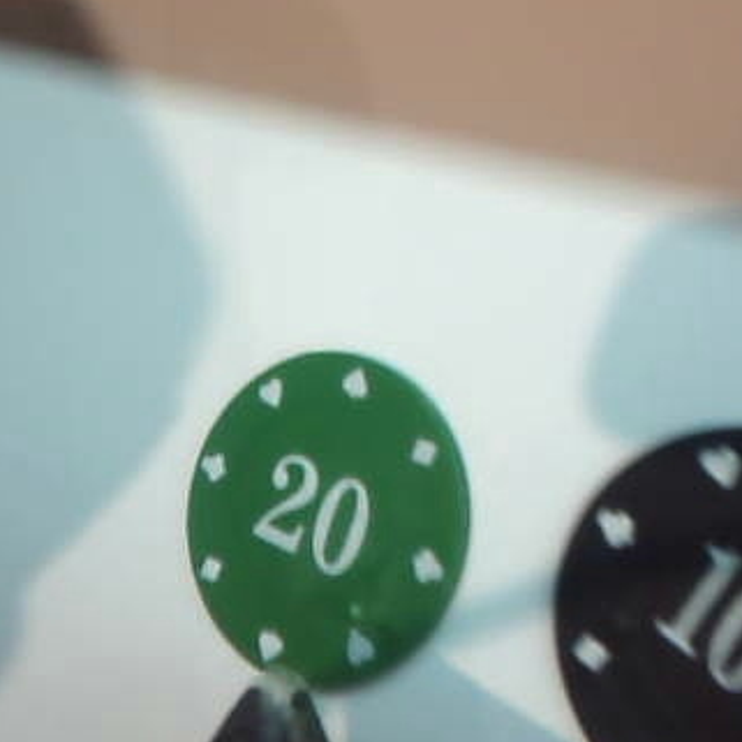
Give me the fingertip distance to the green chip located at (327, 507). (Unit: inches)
Approximately 1.2 in.
